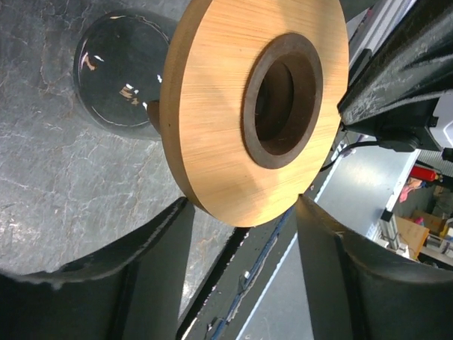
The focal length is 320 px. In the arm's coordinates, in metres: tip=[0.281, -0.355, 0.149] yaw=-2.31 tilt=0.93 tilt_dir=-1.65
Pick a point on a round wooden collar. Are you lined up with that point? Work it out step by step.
Round wooden collar: at (254, 86)
Spot straight below the gripper: (243, 201)
Gap right in the image ≈ 0.000 m
Gap up in the image ≈ 0.053 m
Image right, in the arm's axes = (cos(yaw), sin(yaw)) = (cos(-2.31), sin(-2.31)) = (-0.674, -0.739)
Image up, in the arm's axes = (-sin(yaw), cos(yaw)) = (0.739, -0.674)
Move = gap right * image right + gap up * image up = 0.000 * (-0.674, -0.739) + 0.053 * (0.739, -0.674) = (0.039, -0.036) m
Goal = tip + move = (0.281, -0.355) + (0.039, -0.036) = (0.320, -0.391) m
Length of the move = sqrt(0.039^2 + (-0.036)^2) = 0.053 m
Lined up (within 0.02 m)? 0.053 >= 0.02, so no
